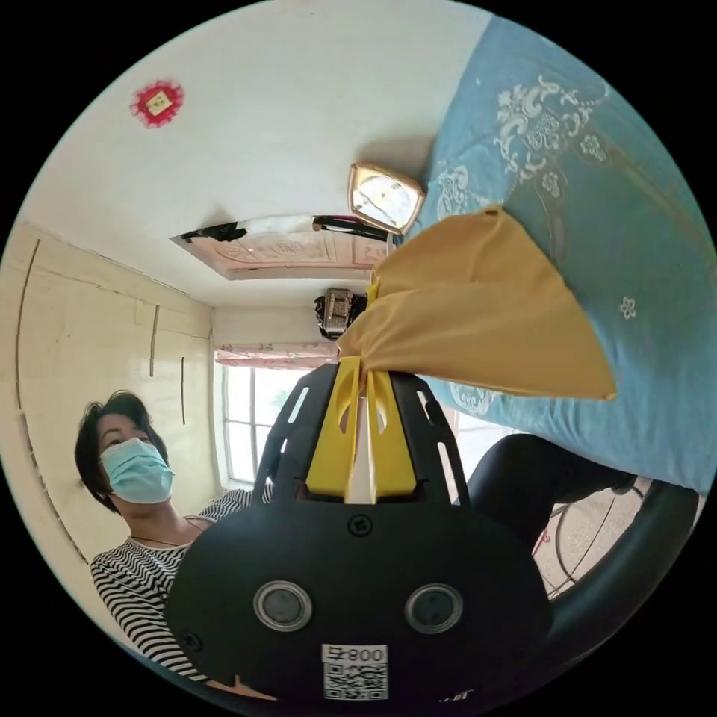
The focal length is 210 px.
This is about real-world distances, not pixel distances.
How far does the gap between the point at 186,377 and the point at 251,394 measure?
118.7cm

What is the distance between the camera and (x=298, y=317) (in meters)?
3.263

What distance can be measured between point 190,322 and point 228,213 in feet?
7.809

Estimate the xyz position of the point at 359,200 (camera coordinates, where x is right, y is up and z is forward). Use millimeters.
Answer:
(-12, 909, 941)

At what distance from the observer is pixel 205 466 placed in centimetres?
291.9

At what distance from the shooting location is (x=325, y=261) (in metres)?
2.037

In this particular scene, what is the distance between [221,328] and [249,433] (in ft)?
6.455

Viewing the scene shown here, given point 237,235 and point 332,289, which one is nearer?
point 237,235

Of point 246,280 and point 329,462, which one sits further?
point 246,280

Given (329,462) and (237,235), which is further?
(237,235)

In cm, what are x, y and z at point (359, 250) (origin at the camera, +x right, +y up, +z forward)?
(-2.1, 108.1, 179.3)

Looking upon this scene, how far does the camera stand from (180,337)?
2.410 metres

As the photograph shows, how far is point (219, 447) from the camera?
3.251m

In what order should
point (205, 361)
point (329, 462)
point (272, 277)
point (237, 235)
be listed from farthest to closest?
1. point (205, 361)
2. point (272, 277)
3. point (237, 235)
4. point (329, 462)

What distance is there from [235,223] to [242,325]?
2.333 m

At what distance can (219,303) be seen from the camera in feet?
9.684

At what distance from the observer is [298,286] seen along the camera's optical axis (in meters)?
2.473

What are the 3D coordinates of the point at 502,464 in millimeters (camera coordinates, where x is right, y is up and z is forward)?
(240, -168, 286)

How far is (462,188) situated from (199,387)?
157.76 inches

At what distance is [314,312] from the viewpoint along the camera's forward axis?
10.729ft

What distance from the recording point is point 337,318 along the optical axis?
2529mm

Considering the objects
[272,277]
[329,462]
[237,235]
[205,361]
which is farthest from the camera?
[205,361]

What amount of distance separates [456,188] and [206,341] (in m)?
3.939
